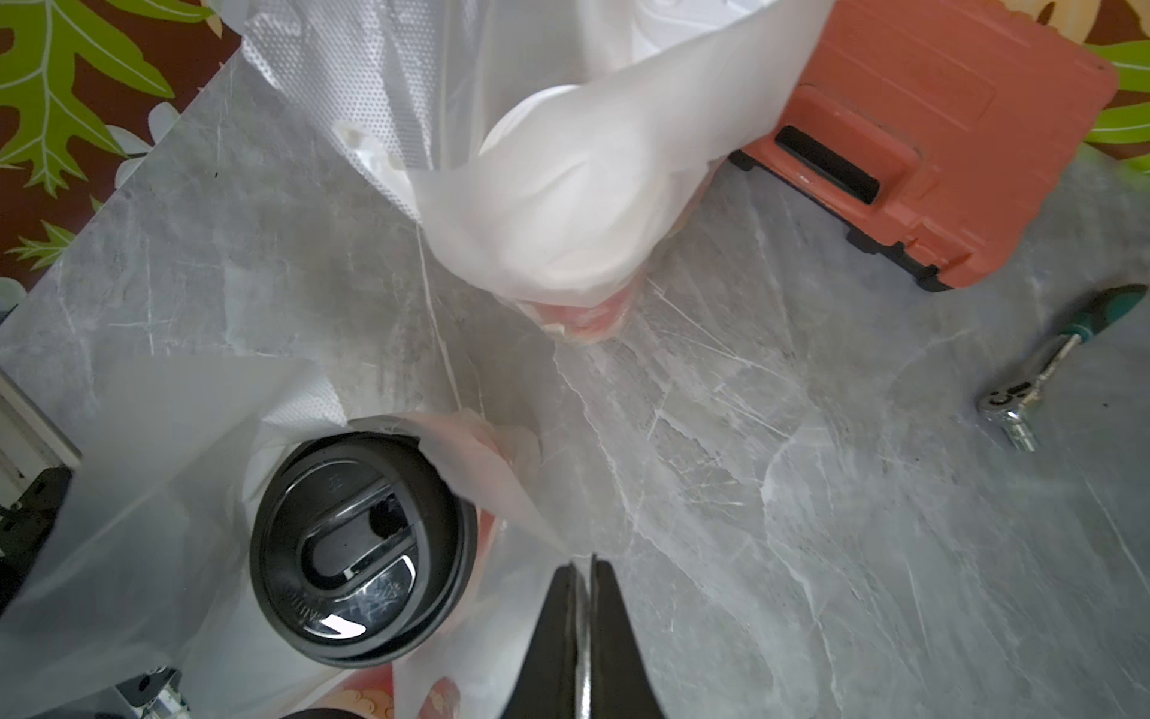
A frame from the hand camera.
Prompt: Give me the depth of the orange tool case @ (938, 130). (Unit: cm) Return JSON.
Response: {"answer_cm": 29.3}

